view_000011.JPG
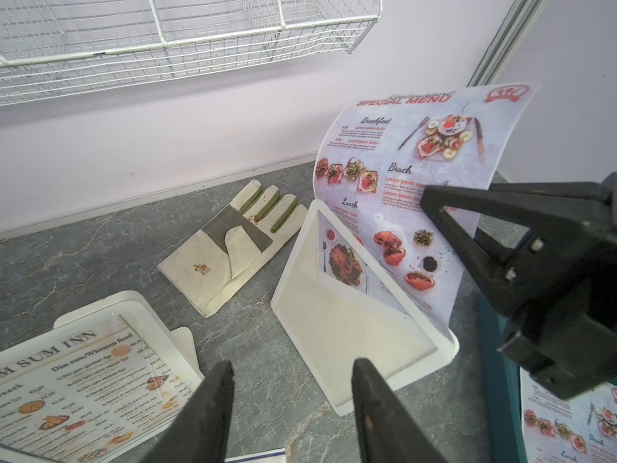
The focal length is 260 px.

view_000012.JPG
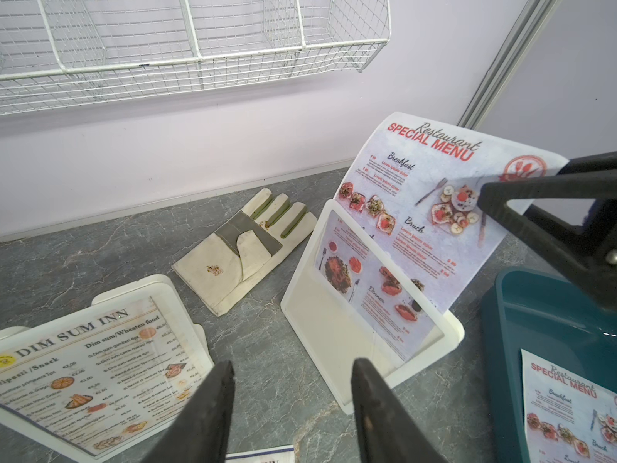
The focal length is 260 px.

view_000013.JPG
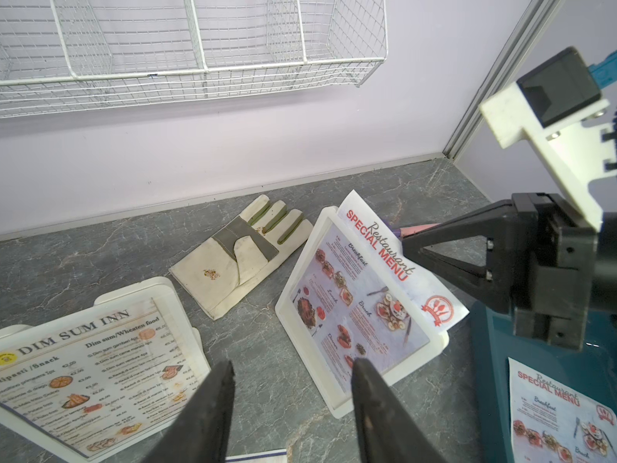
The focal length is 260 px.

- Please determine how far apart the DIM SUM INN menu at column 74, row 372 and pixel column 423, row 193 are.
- Approximately 69cm.
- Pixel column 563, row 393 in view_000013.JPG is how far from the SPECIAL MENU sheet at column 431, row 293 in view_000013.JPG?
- Approximately 39cm.
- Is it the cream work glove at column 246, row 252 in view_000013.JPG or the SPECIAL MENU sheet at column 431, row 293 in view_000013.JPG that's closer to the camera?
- The SPECIAL MENU sheet.
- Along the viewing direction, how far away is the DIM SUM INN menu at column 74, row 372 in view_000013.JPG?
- Approximately 22cm.
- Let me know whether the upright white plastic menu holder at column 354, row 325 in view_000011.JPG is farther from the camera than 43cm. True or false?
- False.
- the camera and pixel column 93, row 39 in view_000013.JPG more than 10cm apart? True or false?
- True.
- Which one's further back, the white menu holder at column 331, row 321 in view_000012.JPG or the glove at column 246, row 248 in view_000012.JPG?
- The glove.
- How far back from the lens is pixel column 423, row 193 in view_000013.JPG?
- Approximately 66cm.
